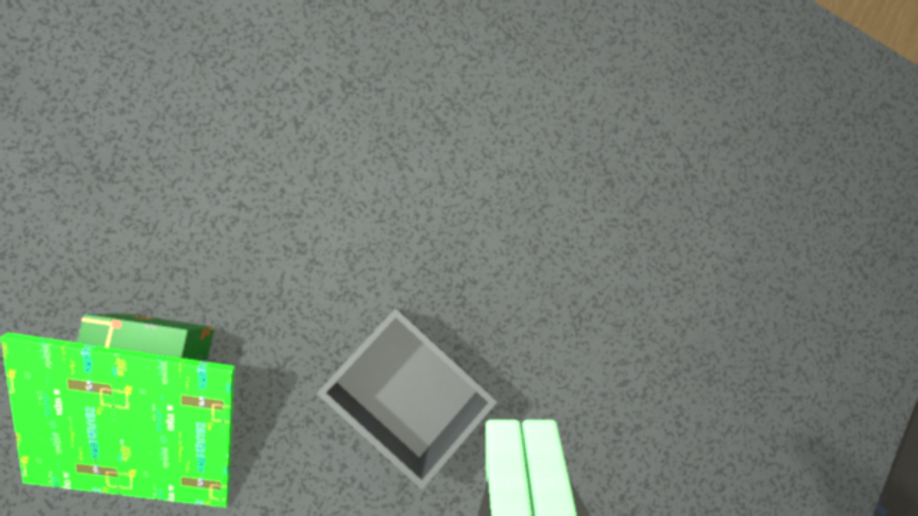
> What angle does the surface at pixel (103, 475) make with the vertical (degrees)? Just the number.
63
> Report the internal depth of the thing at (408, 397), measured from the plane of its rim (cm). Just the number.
5.4
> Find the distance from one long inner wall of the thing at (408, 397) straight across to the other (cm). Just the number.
7.3
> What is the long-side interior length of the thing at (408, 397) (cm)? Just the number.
9.4
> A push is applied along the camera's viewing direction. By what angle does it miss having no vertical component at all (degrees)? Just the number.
81
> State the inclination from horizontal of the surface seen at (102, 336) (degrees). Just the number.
0
